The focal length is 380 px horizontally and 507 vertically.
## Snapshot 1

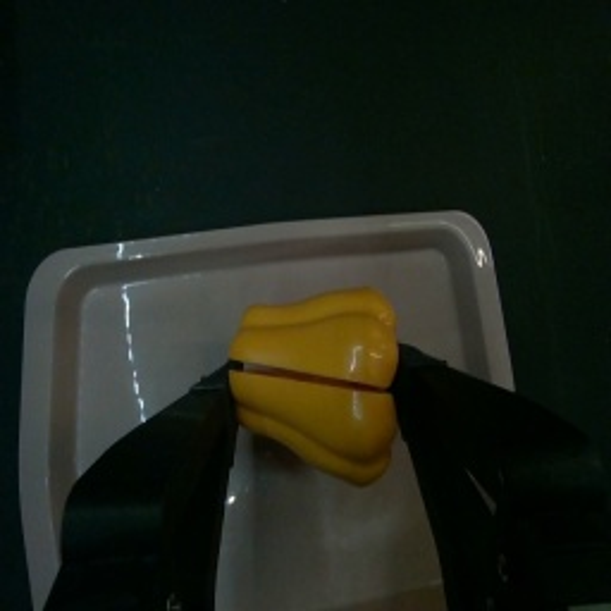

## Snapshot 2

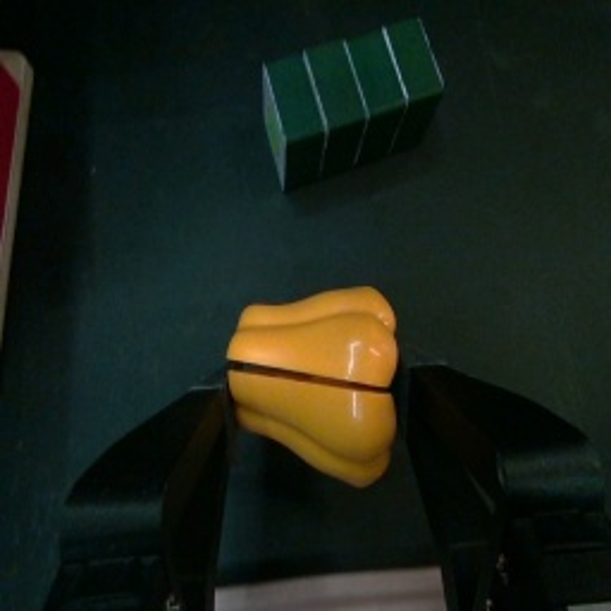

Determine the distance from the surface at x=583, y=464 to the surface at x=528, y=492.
distance from the surface at x=583, y=464 to the surface at x=528, y=492 is roughly 1.2 centimetres
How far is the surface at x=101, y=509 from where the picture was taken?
In camera coordinates, the surface at x=101, y=509 has a depth of 7.0 centimetres.
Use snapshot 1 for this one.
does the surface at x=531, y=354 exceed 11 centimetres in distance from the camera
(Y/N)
Y
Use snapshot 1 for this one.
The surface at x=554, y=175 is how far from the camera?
From the lens, the surface at x=554, y=175 is about 20.6 centimetres away.
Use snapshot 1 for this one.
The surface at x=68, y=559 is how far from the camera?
Relative to the camera, the surface at x=68, y=559 sits at a depth of 6.9 centimetres.
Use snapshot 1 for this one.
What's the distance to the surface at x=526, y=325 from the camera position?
Along the camera's viewing axis, the surface at x=526, y=325 is 19.9 centimetres out.
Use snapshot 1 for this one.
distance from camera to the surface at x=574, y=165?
The camera sees the surface at x=574, y=165 at a depth of 20.7 centimetres.
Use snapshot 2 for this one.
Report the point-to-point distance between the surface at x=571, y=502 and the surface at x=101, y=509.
From the surface at x=571, y=502 to the surface at x=101, y=509 it is 9.0 centimetres.
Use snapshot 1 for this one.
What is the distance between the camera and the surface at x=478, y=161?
The camera's distance to the surface at x=478, y=161 comes out to 20.1 centimetres.
